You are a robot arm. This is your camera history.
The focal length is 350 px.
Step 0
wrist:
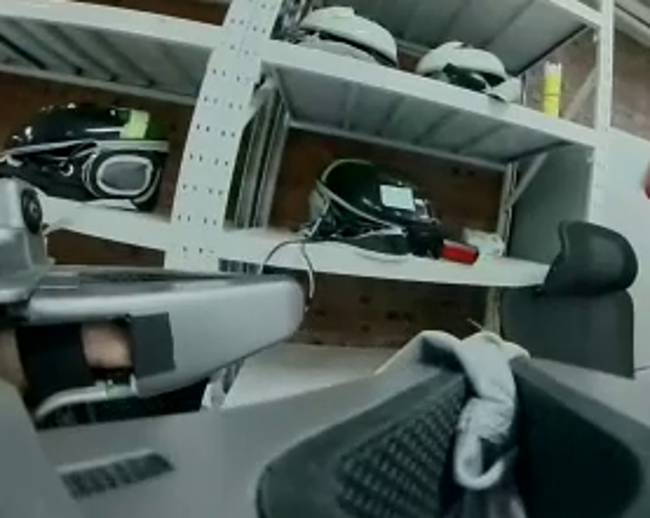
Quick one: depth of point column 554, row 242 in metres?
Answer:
1.031
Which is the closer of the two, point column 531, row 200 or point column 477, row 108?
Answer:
point column 477, row 108
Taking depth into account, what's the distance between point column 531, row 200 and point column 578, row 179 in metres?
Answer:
0.273
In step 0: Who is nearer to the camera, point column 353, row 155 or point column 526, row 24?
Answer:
point column 526, row 24
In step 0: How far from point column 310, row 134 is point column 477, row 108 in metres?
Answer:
0.755
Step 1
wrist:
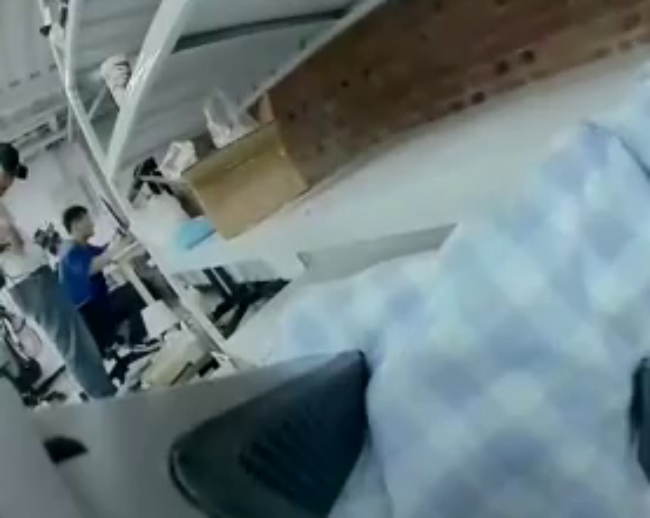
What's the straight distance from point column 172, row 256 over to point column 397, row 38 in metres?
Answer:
1.044
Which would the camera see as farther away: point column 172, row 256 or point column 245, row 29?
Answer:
point column 172, row 256
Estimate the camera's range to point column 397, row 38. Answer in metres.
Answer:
0.923
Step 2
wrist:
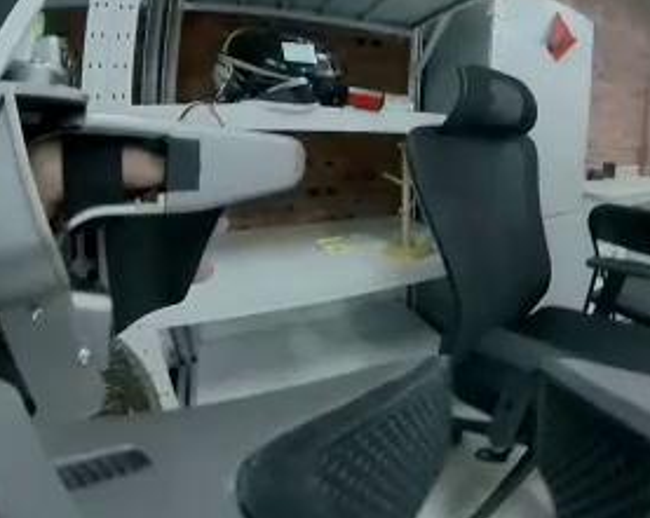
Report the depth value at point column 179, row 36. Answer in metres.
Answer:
1.173
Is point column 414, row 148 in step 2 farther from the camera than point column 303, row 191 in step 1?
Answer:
no
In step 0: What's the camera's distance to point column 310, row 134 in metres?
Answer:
1.356
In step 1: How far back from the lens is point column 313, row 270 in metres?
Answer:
1.825
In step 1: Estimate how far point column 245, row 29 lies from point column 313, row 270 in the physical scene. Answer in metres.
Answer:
1.218
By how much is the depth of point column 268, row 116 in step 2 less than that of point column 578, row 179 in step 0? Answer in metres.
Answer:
0.125
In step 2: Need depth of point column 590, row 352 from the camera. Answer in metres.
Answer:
0.708
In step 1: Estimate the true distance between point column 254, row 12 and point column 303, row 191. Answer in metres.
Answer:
0.410
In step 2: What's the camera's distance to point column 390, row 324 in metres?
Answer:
1.550
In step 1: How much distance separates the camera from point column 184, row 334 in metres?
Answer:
2.017
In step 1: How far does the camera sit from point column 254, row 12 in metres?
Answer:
0.690
